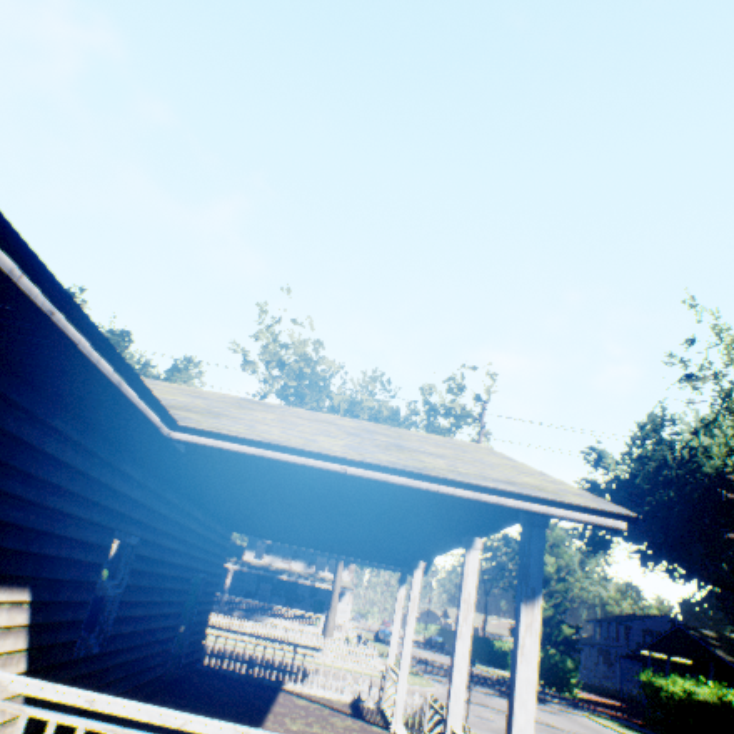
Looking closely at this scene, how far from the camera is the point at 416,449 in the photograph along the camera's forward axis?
280 inches

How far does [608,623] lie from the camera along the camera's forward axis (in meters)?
72.6

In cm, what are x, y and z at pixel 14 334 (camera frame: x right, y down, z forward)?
(-242, -20, 357)

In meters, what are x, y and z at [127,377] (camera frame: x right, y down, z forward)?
(-1.74, 0.10, 3.81)

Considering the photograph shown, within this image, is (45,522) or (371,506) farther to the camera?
(371,506)

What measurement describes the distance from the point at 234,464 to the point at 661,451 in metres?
76.7

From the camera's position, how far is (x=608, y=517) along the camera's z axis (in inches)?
193

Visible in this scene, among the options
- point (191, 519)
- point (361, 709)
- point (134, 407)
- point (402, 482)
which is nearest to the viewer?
point (134, 407)

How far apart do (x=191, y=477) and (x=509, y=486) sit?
4676 mm

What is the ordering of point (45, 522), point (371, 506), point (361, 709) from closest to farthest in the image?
point (45, 522)
point (371, 506)
point (361, 709)

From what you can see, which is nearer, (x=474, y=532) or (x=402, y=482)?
(x=402, y=482)

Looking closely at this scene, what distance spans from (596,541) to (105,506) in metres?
82.7

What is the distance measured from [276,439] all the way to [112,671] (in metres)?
5.52

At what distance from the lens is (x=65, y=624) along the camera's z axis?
238 inches

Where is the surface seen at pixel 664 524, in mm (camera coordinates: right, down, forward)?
(34980, 18957, 63431)

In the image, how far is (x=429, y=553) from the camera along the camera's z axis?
34.2 feet

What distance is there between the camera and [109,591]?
23.2ft

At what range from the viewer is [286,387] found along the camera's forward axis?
39400 mm

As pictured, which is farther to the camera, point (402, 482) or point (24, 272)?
point (402, 482)

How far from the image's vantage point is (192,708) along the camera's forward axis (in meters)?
9.16

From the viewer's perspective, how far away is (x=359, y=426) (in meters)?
9.55

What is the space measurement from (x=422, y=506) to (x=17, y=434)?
4.29 m

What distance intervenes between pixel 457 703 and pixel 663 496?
6524 centimetres
